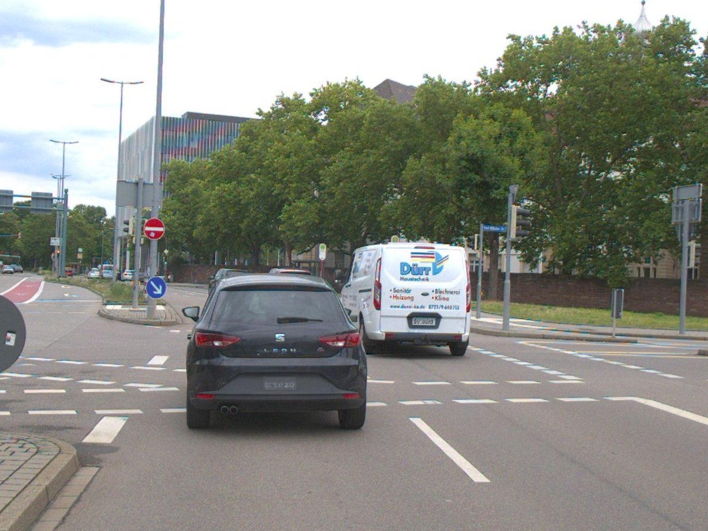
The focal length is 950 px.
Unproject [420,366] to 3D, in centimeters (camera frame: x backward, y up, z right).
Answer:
(-1600, -162, 111)

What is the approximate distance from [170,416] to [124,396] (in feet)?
5.49

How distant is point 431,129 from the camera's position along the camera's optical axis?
7425 cm

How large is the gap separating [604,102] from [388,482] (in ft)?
225

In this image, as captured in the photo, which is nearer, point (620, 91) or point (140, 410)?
point (140, 410)

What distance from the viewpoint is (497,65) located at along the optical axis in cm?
6657

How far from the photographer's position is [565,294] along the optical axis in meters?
69.2

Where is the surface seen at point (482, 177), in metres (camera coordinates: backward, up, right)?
(-50.46, 4.40, 6.71)

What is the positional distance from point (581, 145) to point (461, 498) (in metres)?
59.4

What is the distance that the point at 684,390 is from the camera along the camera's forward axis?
13657 millimetres

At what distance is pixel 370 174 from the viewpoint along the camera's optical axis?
7464 centimetres

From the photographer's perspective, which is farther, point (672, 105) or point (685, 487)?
point (672, 105)

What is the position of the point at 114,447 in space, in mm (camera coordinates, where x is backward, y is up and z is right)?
(-8266, -1530, -2108)

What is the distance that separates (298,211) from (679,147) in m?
30.4

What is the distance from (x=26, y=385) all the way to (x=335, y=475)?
6553 millimetres

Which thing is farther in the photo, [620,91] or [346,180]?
[346,180]

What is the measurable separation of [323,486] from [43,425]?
349 cm

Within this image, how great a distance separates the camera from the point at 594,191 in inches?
3008

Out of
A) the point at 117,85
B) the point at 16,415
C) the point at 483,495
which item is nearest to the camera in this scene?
the point at 483,495

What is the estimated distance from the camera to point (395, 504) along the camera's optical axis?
6584 mm

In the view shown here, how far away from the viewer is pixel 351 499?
6637 millimetres

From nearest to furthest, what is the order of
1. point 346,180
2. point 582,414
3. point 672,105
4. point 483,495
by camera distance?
point 483,495, point 582,414, point 672,105, point 346,180

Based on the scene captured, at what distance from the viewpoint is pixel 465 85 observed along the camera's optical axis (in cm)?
7299
